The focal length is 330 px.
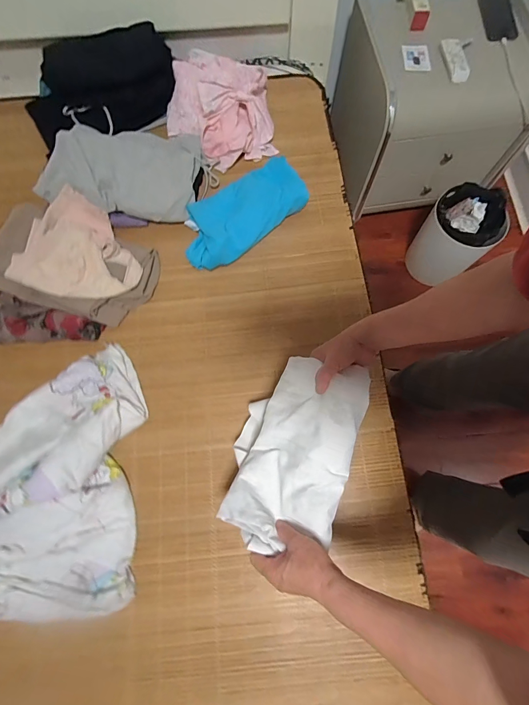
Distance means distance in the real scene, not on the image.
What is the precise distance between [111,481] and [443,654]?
55.0 centimetres

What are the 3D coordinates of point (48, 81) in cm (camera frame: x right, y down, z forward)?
(-50.0, -62.8, 77.2)

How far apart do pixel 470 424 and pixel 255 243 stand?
85.5 cm

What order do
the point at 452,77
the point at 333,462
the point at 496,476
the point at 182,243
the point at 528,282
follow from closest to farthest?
the point at 528,282 → the point at 333,462 → the point at 182,243 → the point at 452,77 → the point at 496,476

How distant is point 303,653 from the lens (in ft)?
1.817

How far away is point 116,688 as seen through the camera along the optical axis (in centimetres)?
55.1

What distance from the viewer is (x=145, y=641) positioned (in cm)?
56.6

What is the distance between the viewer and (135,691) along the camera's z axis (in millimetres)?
550

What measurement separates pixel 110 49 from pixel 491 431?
1.414 m

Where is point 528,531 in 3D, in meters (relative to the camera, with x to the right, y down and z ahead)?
(0.361, 0.245, 0.455)

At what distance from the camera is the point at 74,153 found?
28.90 inches

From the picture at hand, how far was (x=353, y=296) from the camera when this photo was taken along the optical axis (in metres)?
0.745

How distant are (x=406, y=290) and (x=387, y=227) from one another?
0.260 meters

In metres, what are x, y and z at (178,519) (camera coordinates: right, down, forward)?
(-0.161, 0.313, 0.626)

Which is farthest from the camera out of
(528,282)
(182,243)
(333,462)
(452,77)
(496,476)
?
(496,476)

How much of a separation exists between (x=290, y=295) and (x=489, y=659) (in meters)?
0.615

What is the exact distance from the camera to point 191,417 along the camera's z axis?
0.680m

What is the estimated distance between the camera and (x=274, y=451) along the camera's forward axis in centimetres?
54.3

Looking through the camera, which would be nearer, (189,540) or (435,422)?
(189,540)

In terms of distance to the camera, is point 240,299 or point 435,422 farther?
point 435,422

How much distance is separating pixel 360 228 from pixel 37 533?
124.4 cm

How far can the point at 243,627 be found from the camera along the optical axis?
0.573 m

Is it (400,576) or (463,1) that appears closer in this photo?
(400,576)
